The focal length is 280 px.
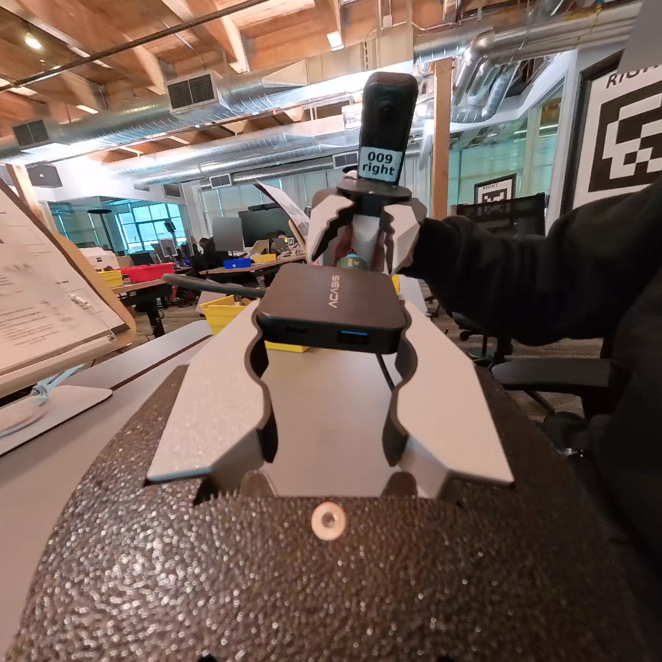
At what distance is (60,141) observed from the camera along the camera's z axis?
395.0cm

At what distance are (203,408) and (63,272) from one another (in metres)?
0.57

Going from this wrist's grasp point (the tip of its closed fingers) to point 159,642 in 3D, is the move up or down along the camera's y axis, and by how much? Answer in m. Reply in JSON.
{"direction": "down", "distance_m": 0.057}

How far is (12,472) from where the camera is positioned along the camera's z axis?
329mm

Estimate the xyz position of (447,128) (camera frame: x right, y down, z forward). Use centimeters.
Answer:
(141.4, -246.4, 338.5)

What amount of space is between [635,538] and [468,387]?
11.40 inches

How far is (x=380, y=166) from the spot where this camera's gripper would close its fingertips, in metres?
0.20

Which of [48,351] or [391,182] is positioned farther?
[48,351]

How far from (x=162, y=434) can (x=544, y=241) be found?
433mm

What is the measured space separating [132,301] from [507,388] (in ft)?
7.49

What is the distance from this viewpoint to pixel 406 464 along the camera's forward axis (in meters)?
0.07

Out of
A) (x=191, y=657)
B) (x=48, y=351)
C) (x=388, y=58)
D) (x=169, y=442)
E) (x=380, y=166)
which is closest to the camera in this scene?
(x=191, y=657)

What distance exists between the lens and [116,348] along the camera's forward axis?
0.47 m

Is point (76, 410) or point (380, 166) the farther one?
point (76, 410)

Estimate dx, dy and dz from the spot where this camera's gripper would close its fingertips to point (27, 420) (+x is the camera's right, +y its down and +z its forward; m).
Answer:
(-0.461, 0.150, 0.269)

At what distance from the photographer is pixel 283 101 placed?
3.38 meters

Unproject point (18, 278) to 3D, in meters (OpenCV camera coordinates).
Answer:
(-0.450, -0.076, 0.400)

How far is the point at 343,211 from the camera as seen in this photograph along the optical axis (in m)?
0.23

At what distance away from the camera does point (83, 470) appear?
31.9cm

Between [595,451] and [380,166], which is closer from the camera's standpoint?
[380,166]

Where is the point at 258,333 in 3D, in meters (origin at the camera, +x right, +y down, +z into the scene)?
(-0.028, 0.001, 0.107)

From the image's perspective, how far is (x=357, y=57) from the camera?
2963 mm

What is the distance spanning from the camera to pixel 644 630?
7.33 inches

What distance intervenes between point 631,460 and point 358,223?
12.58 inches

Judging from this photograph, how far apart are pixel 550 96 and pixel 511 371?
4918mm

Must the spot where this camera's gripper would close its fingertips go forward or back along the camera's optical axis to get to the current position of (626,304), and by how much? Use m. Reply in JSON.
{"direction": "forward", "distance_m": 0.151}

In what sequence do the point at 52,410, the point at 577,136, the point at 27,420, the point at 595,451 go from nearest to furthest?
1. the point at 595,451
2. the point at 27,420
3. the point at 52,410
4. the point at 577,136
